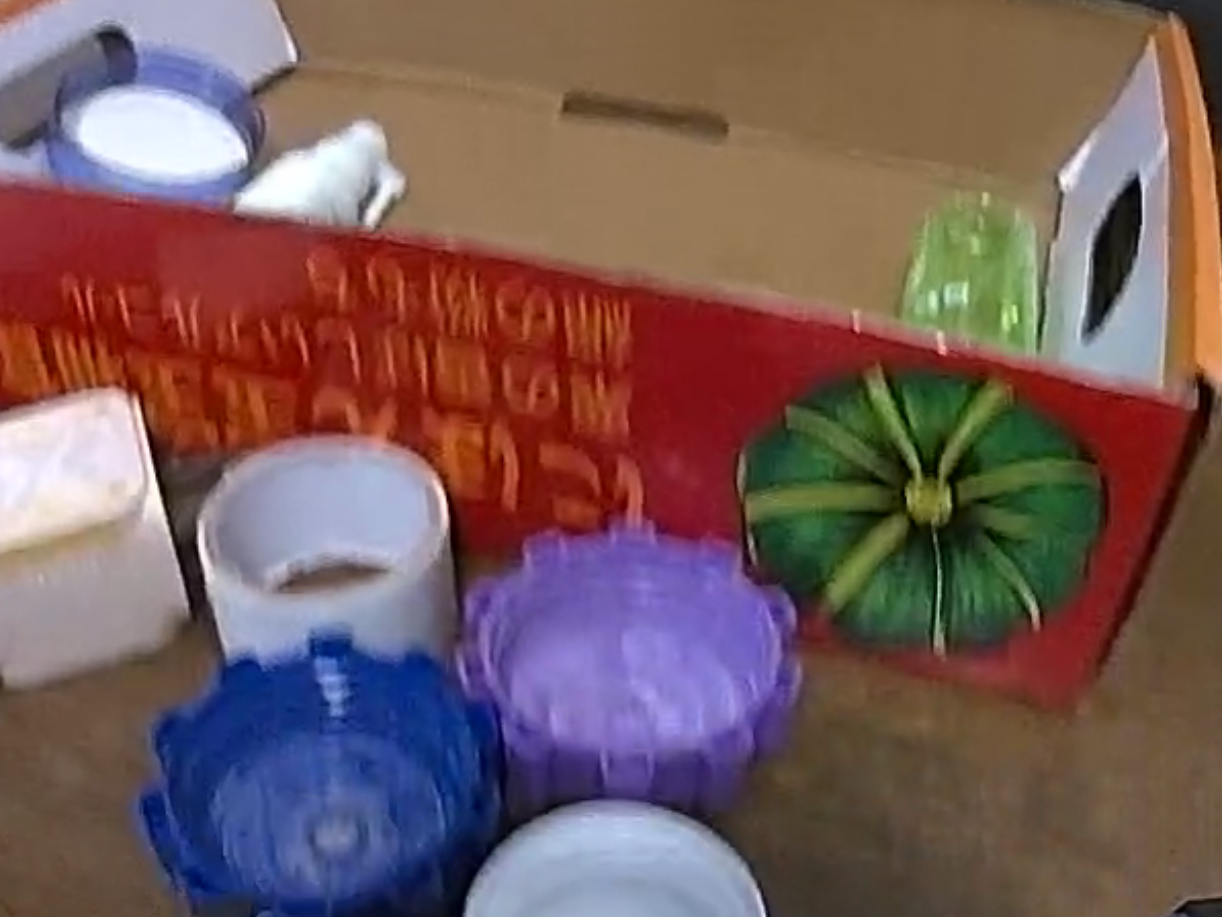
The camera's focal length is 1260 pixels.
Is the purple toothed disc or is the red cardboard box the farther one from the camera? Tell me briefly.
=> The red cardboard box.
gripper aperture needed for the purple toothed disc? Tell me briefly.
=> Something like 5.2 cm.
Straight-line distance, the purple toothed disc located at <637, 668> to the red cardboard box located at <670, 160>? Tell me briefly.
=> approx 23.2 cm
